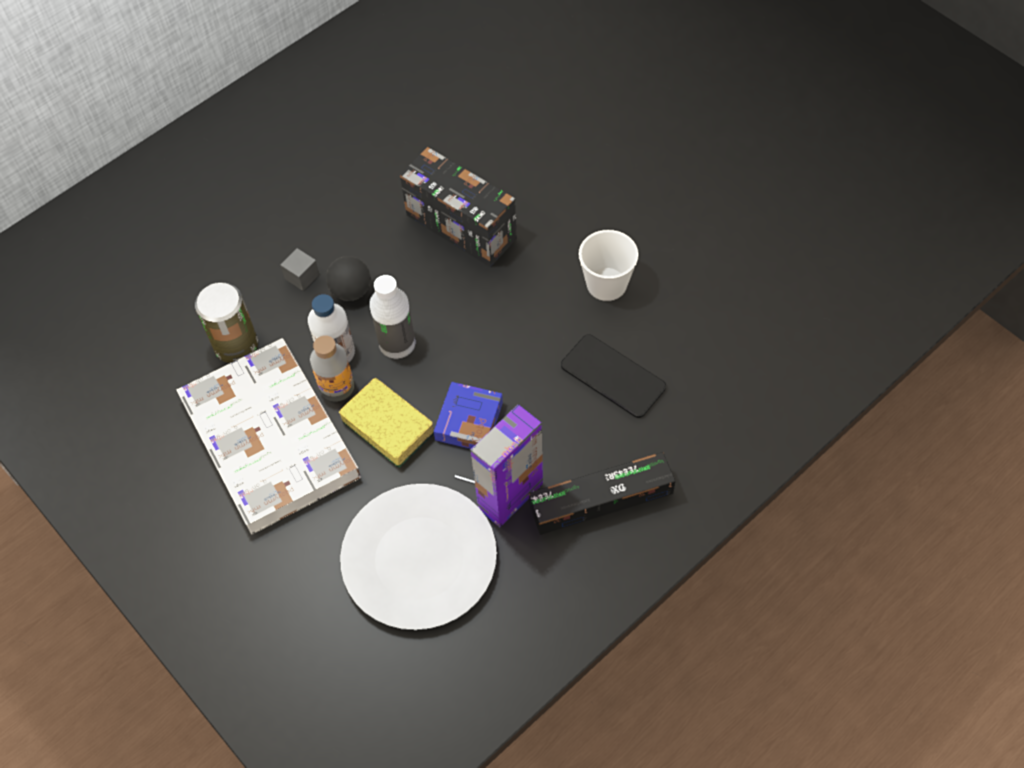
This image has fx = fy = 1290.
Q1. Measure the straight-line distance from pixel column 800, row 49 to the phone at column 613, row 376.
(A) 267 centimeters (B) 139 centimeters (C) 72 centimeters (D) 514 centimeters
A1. C

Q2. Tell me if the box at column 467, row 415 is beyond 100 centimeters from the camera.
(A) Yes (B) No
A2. A

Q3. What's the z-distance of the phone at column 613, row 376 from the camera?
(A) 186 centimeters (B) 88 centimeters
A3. A

